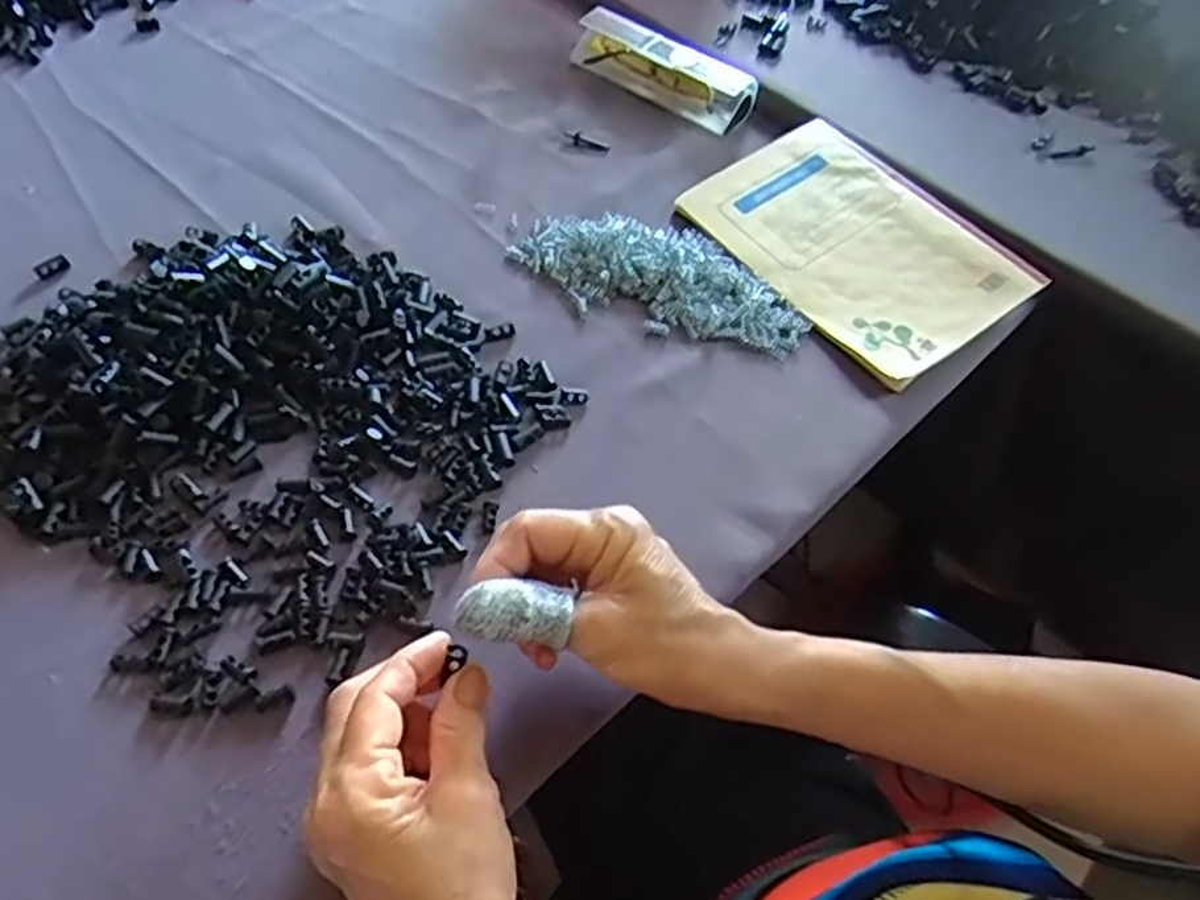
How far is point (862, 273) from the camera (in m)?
0.54
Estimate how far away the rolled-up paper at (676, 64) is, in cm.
65.4
